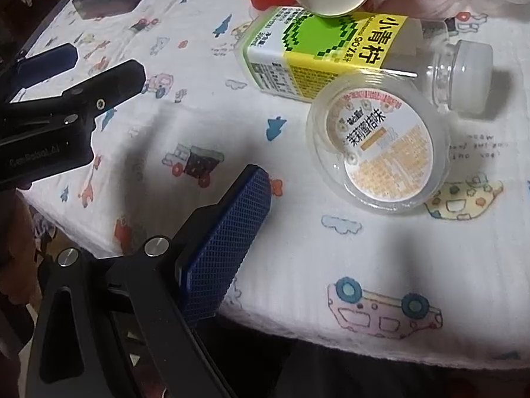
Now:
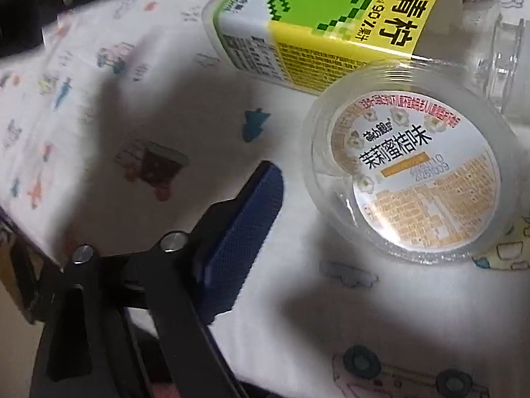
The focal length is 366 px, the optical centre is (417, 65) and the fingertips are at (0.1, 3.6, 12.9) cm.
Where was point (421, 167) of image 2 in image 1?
[382, 138]
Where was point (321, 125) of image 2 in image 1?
[319, 118]
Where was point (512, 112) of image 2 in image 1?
[457, 108]
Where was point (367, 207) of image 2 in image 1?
[353, 174]
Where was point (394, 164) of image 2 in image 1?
[367, 139]
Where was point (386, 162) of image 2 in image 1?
[363, 139]
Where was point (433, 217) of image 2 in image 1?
[395, 175]
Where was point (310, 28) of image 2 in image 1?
[312, 55]
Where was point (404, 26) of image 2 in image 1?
[375, 50]
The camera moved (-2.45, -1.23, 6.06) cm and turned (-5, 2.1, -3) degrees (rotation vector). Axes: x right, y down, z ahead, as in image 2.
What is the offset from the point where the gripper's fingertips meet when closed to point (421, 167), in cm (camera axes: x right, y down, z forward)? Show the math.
Match in image 1: (382, 138)
Lens distortion: small
Without the rotation = (382, 138) rotated by (5, -2.1, 3) degrees = (366, 103)
Shift in y = 103 - 167 = -64 px
Pixels from centre = 103 - 65 = 38 px
Depth = (focal length * move down - pixels from centre * move ahead) / shift = (366 * (-1.23) - 38 * 6.06) / (-64) = (-450.18 - 230.28) / (-64) = -680.46 / (-64) = 10.6 cm
Right of the camera = (x - centre x) * depth / focal length = (421 - 417) * 10.6 / 366 = 0.1 cm
Down from the camera = (y - centre y) * depth / focal length = (167 - 65) * 10.6 / 366 = 3.0 cm
From the fingertips = (right, down, depth) - fingertips = (0.1, 3.0, 10.6) - (0.1, 3.6, 12.9) = (0.0, -0.6, -2.3) cm
If I closed now, would that point be between the fingertips? maybe
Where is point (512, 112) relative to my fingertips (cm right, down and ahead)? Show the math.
Match in image 1: (457, 108)
Lens distortion: small
Without the rotation = (457, 108) rotated by (5, -2.1, 3) degrees = (442, 77)
Shift in x = 442 - 512 = -70 px
Pixels from centre = 442 - 417 = 25 px
Depth = (focal length * move right - pixels from centre * move ahead) / shift = (366 * (-2.45) - 25 * 6.06) / (-70) = (-896.7 - 151.5) / (-70) = -1048.2 / (-70) = 15.0 cm
Right of the camera = (x - centre x) * depth / focal length = (512 - 417) * 15.0 / 366 = 3.9 cm
Down from the camera = (y - centre y) * depth / focal length = (112 - 65) * 15.0 / 366 = 1.9 cm
From the fingertips = (right, down, depth) - fingertips = (3.9, 1.9, 15.0) - (0.1, 3.6, 12.9) = (3.8, -1.7, 2.1) cm
If I closed now, would that point be between the fingertips? no
